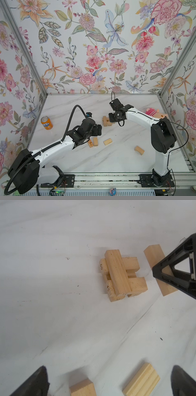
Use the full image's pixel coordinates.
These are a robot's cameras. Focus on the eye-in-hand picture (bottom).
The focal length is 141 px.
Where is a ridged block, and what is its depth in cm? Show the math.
Position in the image: (141, 386)
Endpoints: (132, 378), (151, 392)
Span in pixels = sqrt((151 - 132)**2 + (392 - 378)**2) = 24 px
Actual span ~ 3.5 cm
Depth = focal length * actual span / span in pixels = 141 * 3.5 / 24 = 20.6 cm
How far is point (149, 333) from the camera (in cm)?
26.5
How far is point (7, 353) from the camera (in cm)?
18.4
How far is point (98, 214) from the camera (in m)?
0.32
